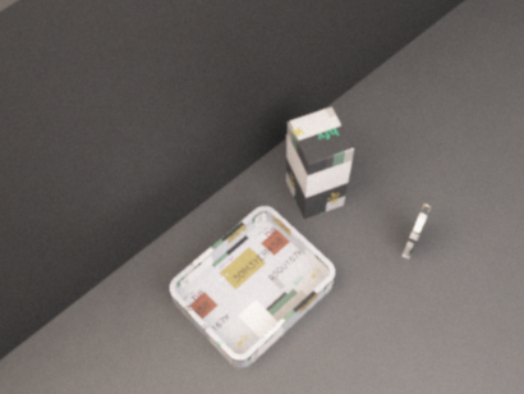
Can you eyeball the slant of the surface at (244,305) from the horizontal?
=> 0°
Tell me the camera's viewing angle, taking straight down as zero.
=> 28°
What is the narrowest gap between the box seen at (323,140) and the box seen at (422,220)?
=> 9 cm
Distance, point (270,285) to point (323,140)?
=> 17 cm
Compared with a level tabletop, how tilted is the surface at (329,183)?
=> 90°
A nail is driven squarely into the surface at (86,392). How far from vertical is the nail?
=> 0°
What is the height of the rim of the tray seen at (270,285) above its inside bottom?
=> 3 cm
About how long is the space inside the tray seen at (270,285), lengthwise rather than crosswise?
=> 14 cm
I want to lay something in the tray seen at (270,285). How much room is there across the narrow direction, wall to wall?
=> 11 cm
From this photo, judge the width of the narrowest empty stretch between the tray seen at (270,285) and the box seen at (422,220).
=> 8 cm
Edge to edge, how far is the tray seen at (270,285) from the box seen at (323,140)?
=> 3 cm
